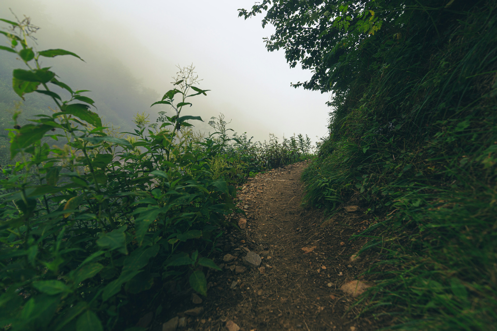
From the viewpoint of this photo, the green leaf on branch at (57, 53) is 483 millimeters away.
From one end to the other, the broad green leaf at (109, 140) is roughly 124 millimeters.
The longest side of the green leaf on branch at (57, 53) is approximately 115 millimeters.
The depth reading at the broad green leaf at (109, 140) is 483 millimeters.
